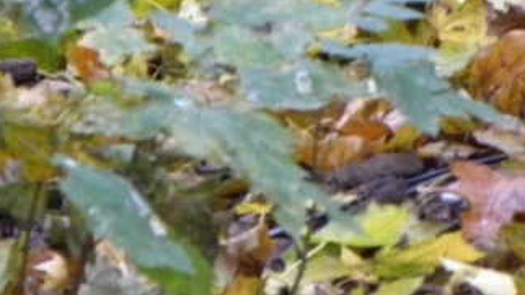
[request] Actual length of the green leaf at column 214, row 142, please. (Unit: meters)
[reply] 0.16 m
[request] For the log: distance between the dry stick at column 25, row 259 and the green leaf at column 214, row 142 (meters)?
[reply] 0.23 m
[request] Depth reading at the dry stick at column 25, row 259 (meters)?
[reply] 1.52 m
